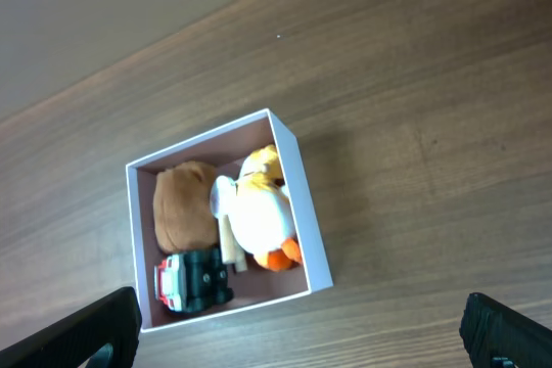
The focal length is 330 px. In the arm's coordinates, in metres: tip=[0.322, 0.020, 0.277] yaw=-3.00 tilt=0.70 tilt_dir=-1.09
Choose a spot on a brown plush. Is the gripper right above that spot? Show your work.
Brown plush: at (185, 221)
Going straight down, the gripper lands at: (379, 271)
Gap right in the image ≈ -0.201 m
Gap up in the image ≈ 0.052 m
Image right, in the arm's axes = (cos(yaw), sin(yaw)) = (cos(-3.00), sin(-3.00)) = (-0.990, -0.141)
Image up, in the arm's axes = (-sin(yaw), cos(yaw)) = (0.141, -0.990)
Move = gap right × image right + gap up × image up = -0.201 × (-0.990, -0.141) + 0.052 × (0.141, -0.990) = (0.206, -0.023) m
Target = tip + move = (0.322, 0.020) + (0.206, -0.023) = (0.528, -0.003) m
Distance to move = √(0.206² + (-0.023)²) = 0.207 m
Lined up (within 0.02 m)? 0.207 ≥ 0.02, so no
